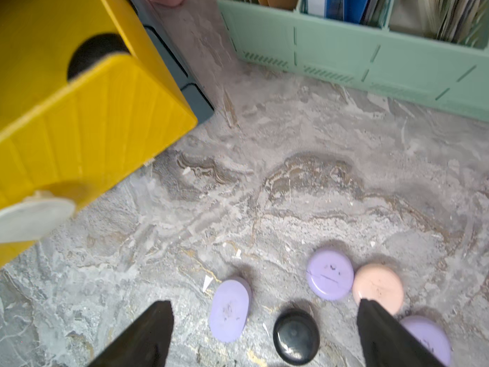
Prompt: Estimate how far the lilac case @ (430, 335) sits to the left or right of the gripper tips. Answer in a sentence.
Response: Relative to the jaws, the side-to-side position of the lilac case is 15 cm to the right.

Prompt: In image space from the wrist cam, does the gripper go up or down toward the lilac case? Answer in a sentence.
Response: In the wrist camera frame, the gripper points at the lilac case by going down.

